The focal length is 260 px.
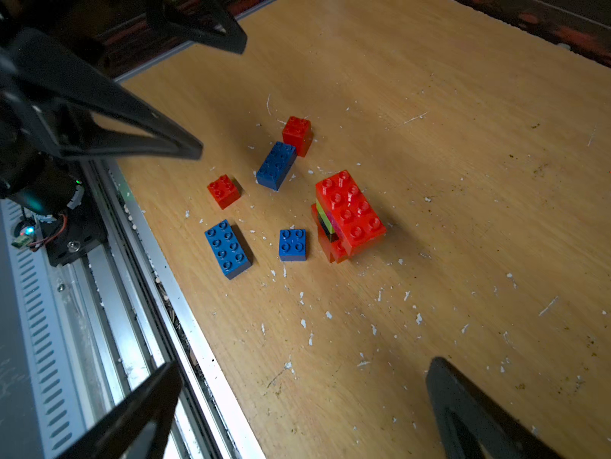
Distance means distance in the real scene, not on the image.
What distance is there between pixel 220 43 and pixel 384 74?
0.338 metres

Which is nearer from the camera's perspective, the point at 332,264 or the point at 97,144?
the point at 97,144

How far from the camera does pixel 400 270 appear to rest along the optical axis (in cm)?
30.1

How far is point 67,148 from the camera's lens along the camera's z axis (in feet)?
0.470

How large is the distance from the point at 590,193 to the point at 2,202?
2.706ft

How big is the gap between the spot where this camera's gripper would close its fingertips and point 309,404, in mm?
193

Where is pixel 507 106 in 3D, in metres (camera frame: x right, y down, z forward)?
(0.301, -0.171, 0.392)

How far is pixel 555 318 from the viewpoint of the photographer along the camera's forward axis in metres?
0.269

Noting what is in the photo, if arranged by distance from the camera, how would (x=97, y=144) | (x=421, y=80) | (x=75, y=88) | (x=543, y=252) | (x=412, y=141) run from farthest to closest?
(x=421, y=80) → (x=412, y=141) → (x=543, y=252) → (x=97, y=144) → (x=75, y=88)

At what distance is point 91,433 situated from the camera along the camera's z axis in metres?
0.068

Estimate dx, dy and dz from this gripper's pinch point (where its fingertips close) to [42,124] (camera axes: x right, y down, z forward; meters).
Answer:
(-0.133, -0.100, 0.032)

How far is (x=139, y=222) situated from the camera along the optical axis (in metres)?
0.365

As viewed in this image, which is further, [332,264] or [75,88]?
[332,264]

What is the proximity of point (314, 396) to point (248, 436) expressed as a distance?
7.3 centimetres

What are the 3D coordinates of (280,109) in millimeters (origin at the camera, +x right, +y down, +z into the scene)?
(-42, -187, 428)

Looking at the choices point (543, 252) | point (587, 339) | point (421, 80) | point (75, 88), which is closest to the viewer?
point (75, 88)

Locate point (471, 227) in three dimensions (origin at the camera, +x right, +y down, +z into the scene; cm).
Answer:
(20.0, -0.2, 31.6)

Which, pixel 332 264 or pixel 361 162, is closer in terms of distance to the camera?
pixel 332 264

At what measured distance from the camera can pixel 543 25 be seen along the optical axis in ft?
1.468

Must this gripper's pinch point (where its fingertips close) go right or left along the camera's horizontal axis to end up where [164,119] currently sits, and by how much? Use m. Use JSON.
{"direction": "left", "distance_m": 0.075}

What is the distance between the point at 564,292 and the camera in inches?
10.95

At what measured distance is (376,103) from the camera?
41.5cm

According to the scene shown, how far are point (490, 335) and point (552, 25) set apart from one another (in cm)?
50.5

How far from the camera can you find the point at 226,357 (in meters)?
0.276

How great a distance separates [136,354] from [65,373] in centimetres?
7.8

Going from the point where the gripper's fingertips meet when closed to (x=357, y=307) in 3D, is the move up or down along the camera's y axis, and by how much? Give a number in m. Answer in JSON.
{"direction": "down", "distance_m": 0.030}

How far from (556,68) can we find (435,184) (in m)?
0.300
